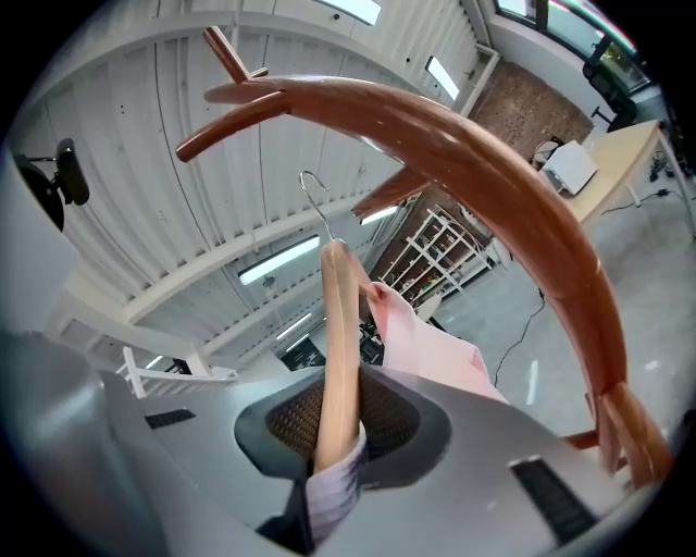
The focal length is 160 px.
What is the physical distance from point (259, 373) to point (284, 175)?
501.3cm

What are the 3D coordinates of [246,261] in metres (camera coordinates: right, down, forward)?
(-1.384, -0.306, 2.065)

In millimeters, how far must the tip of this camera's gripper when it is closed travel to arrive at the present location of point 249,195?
1902

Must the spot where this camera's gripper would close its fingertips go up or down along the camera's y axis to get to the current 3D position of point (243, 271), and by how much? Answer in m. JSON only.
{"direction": "up", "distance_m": 0.197}

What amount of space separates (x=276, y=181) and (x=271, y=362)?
189.30 inches

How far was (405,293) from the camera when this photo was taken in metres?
5.17

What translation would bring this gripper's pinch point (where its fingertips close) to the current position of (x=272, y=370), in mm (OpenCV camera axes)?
(-2216, 2530, 4271)

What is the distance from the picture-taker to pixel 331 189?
7.330ft

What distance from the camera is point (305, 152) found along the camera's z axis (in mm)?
1486

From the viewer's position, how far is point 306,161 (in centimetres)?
158.8

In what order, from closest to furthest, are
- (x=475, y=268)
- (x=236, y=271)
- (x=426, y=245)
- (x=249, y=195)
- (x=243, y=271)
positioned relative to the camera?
(x=249, y=195)
(x=243, y=271)
(x=236, y=271)
(x=475, y=268)
(x=426, y=245)

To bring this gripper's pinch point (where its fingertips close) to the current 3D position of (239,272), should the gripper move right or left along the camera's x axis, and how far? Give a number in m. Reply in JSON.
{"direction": "left", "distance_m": 1.232}

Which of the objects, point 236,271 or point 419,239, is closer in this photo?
point 236,271

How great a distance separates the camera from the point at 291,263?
2966 millimetres

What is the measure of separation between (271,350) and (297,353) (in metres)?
0.81

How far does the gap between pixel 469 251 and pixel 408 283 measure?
1969 mm

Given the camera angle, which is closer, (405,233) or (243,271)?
(243,271)

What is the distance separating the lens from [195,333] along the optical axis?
6.925 ft

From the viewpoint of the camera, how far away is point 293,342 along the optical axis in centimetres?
484.4

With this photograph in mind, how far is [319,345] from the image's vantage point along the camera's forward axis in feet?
16.90

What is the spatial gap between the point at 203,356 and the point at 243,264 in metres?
1.91

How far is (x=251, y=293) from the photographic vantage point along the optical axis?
8.726ft

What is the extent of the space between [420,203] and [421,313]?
10.657ft

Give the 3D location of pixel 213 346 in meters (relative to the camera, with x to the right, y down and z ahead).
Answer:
(-2.543, 1.195, 2.550)

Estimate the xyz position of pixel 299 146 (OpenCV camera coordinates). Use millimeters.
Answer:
(-487, -1416, 1382)

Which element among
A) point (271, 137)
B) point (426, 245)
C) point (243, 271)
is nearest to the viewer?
point (271, 137)
